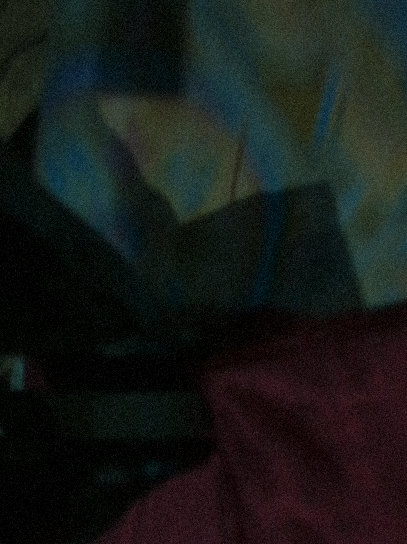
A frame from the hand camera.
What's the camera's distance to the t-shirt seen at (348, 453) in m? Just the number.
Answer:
0.134
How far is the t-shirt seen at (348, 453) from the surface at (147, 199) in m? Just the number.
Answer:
0.083
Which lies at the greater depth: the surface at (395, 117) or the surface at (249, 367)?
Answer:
surface at (395, 117)
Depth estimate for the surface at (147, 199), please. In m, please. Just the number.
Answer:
0.164
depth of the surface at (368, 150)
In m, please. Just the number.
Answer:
0.160
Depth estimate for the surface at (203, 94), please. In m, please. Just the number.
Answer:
0.162
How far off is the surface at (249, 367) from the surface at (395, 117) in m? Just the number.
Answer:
0.074
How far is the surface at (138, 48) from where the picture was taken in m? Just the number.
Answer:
0.161
